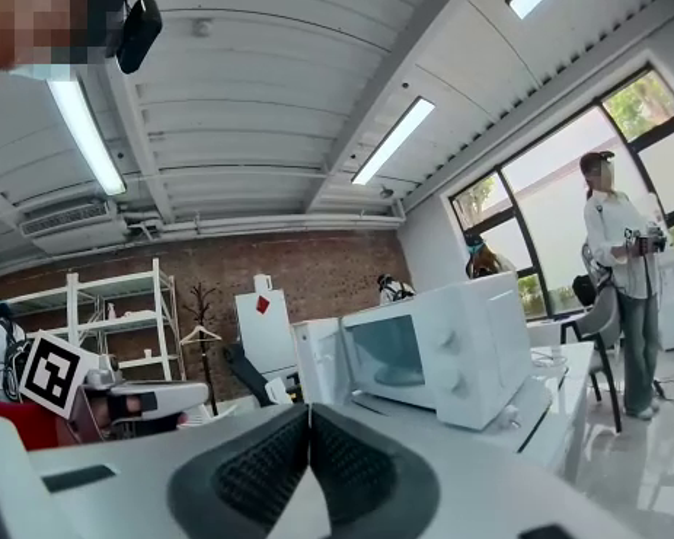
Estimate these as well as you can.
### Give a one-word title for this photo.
Workspace

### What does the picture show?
A gripper's dark jaws point toward a white microwave in a bright room with a brick wall, white shelves, large windows and a few people.

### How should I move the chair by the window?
Lift it by its frame with both hands rather than dragging it across the shiny floor.

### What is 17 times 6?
17 times 6 is 102.

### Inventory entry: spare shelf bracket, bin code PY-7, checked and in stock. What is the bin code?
The bin code is PY-7.

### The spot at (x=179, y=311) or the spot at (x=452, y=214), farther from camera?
the spot at (x=452, y=214)

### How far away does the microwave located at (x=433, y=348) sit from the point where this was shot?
0.36 meters

